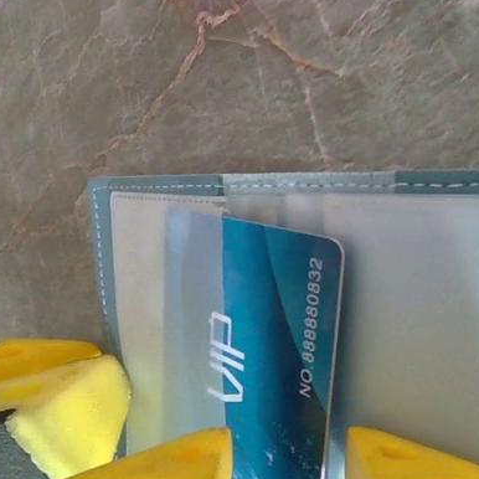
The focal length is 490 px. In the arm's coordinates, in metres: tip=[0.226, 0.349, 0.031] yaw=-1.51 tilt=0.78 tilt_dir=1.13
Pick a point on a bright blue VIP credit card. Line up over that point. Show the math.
Bright blue VIP credit card: pixel (279, 348)
Spot straight below the gripper: (315, 438)
Error right in the picture ~ -0.008 m
Error up in the picture ~ 0.018 m
Picture right, in the arm's axes = (cos(yaw), sin(yaw)) = (cos(-1.51), sin(-1.51)) = (0.061, -0.998)
Picture up, in the arm's axes = (-sin(yaw), cos(yaw)) = (0.998, 0.061)
Move = error right * picture right + error up * picture up = -0.008 * (0.061, -0.998) + 0.018 * (0.998, 0.061) = (0.017, 0.009) m
New position = tip + move = (0.226, 0.349) + (0.017, 0.009) = (0.243, 0.358) m
Length of the move = sqrt(0.017**2 + 0.009**2) = 0.019 m
Lined up before the move (within 0.02 m)? 0.019 < 0.02, so yes
